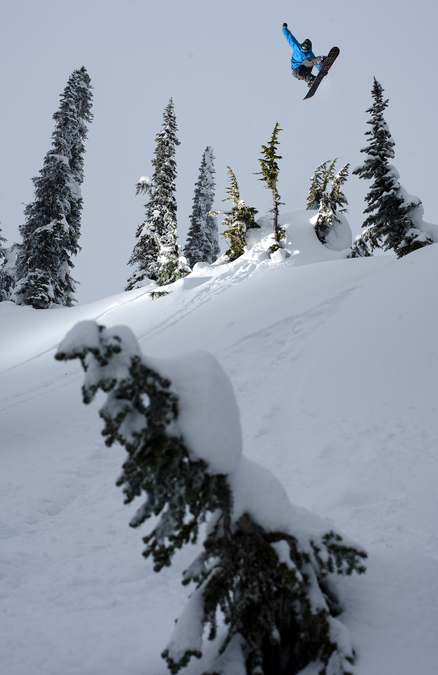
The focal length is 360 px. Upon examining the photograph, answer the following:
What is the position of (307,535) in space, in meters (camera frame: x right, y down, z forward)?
(0.50, 1.12, 2.05)

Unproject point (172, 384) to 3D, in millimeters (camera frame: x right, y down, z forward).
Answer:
(-246, 248, 1920)

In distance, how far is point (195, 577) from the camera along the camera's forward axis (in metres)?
2.00

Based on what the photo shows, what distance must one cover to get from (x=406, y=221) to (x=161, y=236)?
49.7 ft

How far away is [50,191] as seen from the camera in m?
21.5

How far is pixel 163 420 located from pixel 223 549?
2.62ft

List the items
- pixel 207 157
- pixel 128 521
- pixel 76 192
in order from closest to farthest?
pixel 128 521 → pixel 76 192 → pixel 207 157

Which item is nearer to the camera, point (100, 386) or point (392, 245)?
point (100, 386)

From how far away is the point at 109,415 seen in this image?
1746 mm

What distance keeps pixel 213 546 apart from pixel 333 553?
0.68m

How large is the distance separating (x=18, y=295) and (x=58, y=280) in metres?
2.46

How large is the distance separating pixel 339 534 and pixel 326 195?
2631cm

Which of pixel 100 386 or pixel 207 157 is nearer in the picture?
pixel 100 386

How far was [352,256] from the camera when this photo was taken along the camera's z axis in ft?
70.9

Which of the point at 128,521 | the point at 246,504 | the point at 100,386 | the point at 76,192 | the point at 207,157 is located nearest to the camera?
the point at 100,386

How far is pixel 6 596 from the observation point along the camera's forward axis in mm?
3455

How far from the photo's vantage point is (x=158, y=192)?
25.7 meters

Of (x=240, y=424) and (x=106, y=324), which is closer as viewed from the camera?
(x=240, y=424)

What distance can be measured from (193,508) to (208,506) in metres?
0.08

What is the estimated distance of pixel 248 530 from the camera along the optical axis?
1.97 metres

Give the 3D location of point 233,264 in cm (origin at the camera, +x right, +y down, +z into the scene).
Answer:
(84, -423, 2114)

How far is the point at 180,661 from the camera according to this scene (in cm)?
187

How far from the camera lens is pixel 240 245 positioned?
965 inches
